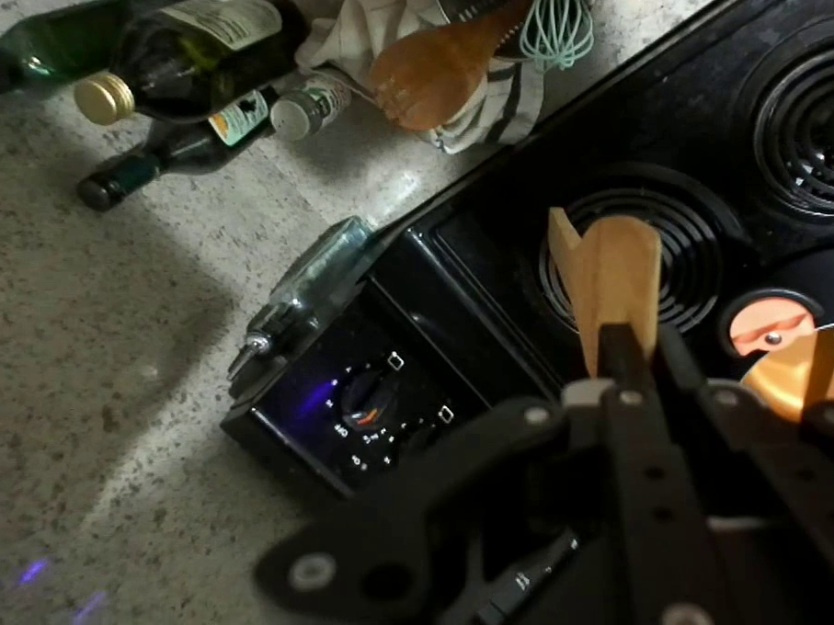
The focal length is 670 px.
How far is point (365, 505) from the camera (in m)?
0.097
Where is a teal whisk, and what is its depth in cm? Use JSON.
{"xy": [556, 28], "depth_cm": 43.7}
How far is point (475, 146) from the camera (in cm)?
71.5
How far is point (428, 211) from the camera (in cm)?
72.3
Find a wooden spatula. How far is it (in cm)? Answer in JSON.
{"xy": [609, 258], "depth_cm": 17.1}
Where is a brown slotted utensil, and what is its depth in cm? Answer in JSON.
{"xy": [429, 72], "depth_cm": 43.2}
